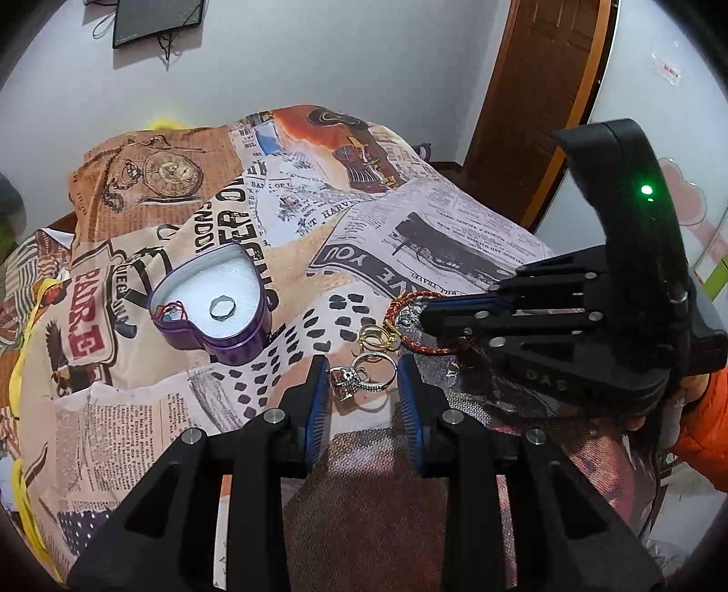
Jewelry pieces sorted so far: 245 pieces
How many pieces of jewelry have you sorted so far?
245 pieces

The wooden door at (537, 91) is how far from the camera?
The wooden door at (537, 91) sits about 119cm away.

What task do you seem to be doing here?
I seem to be picking up pieces of jewelry, probably to sort them or put them in the heart-shaped container.

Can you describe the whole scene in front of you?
A surface covered with a newspaper-print fabric holds several pieces of jewelry and an open purple heart-shaped container with a white lining. A second black gripper comes in from the right, near an orange sleeve. Behind are a pale wall and a brown wooden door.

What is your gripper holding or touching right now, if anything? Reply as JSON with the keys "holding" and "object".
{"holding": true, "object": "silver-coloured ring with a sparkly setting"}

